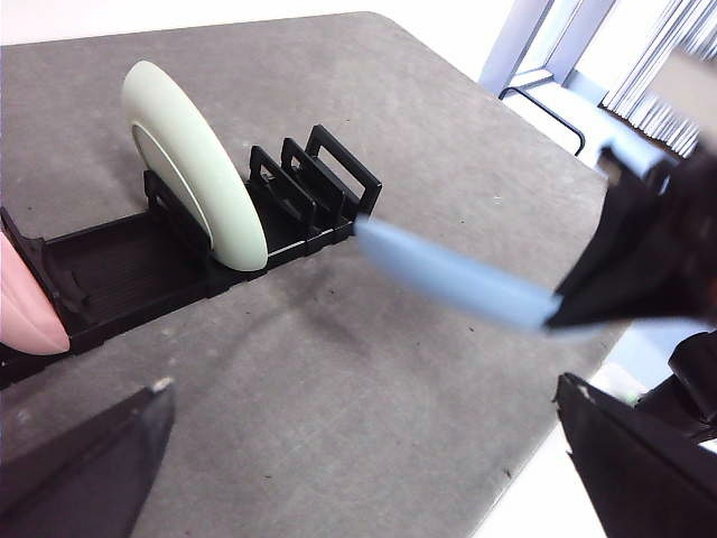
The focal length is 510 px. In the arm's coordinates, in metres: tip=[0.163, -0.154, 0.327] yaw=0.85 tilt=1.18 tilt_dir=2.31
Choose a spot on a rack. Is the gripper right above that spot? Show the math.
Rack: pixel (112, 270)
Where the gripper would land: below the image
Offset right in the image: about -0.175 m
Offset up in the image: about 0.279 m
Image right, in the arm's axes = (cos(yaw), sin(yaw)) = (cos(0.85), sin(0.85)) = (0.660, 0.751)
Image up, in the arm's axes = (-sin(yaw), cos(yaw)) = (-0.751, 0.660)
Move = offset right * image right + offset up * image up = -0.175 * (0.660, 0.751) + 0.279 * (-0.751, 0.660) = (-0.325, 0.053) m
Target = tip + move = (0.163, -0.154) + (-0.325, 0.053) = (-0.162, -0.101) m
Length of the move = sqrt((-0.325)^2 + 0.053^2) = 0.329 m
Lined up (within 0.02 m)? 0.329 >= 0.02, so no
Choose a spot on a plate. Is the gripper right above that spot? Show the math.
Plate: pixel (448, 279)
Where the gripper would land: below the image
Offset right in the image: about 0.092 m
Offset up in the image: about 0.189 m
Image right, in the arm's axes = (cos(yaw), sin(yaw)) = (cos(0.85), sin(0.85)) = (0.660, 0.751)
Image up, in the arm's axes = (-sin(yaw), cos(yaw)) = (-0.751, 0.660)
Move = offset right * image right + offset up * image up = 0.092 * (0.660, 0.751) + 0.189 * (-0.751, 0.660) = (-0.081, 0.194) m
Target = tip + move = (0.163, -0.154) + (-0.081, 0.194) = (0.082, 0.040) m
Length of the move = sqrt((-0.081)^2 + 0.194^2) = 0.210 m
Lined up (within 0.02 m)? 0.210 >= 0.02, so no
